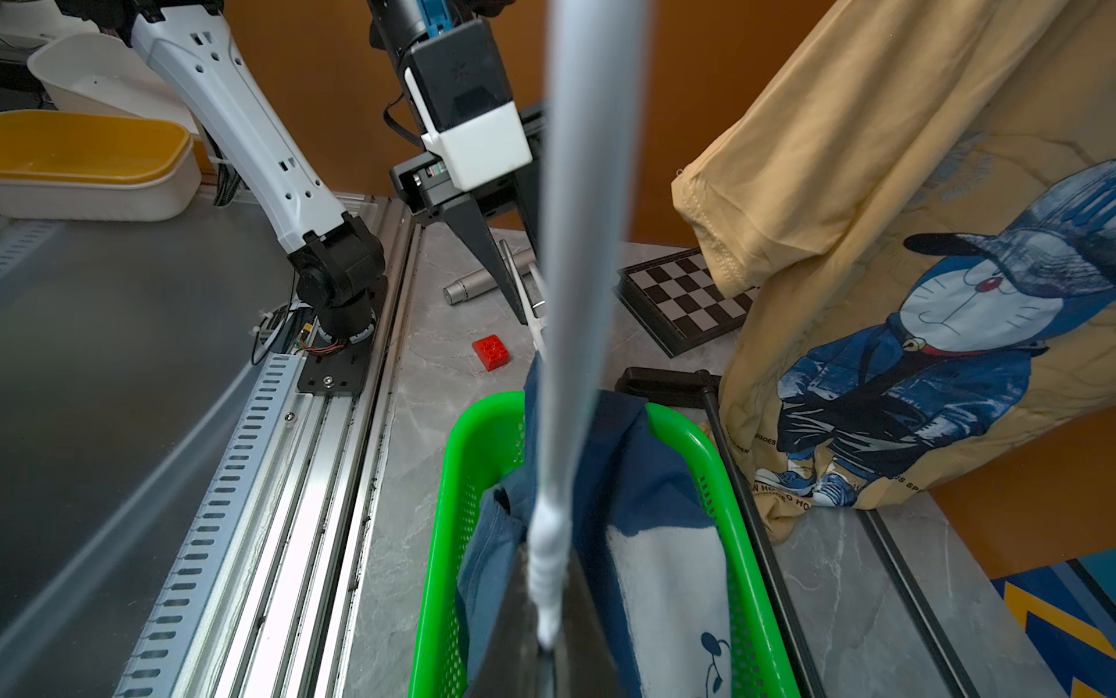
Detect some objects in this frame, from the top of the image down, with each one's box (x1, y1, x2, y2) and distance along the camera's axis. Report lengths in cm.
1. tan t-shirt: [673, 0, 1116, 539], 25.6 cm
2. checkered chess board: [617, 248, 759, 357], 63.4 cm
3. red toy block: [472, 335, 511, 372], 52.5 cm
4. black metal stand: [616, 368, 826, 698], 52.5 cm
5. green plastic basket: [409, 392, 800, 698], 38.6 cm
6. black metal stand: [856, 510, 979, 698], 37.3 cm

